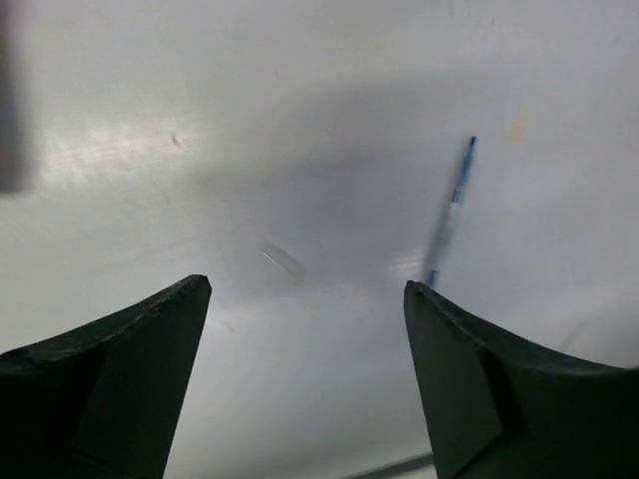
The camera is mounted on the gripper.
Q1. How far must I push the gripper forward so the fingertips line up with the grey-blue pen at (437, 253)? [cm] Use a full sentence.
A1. For the fingertips to be even with the grey-blue pen at (437, 253), the arm must advance 8.8 cm.

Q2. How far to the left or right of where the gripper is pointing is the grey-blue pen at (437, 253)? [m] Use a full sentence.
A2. For the fingers to line up with the grey-blue pen at (437, 253), the hand should shift 0.088 m right.

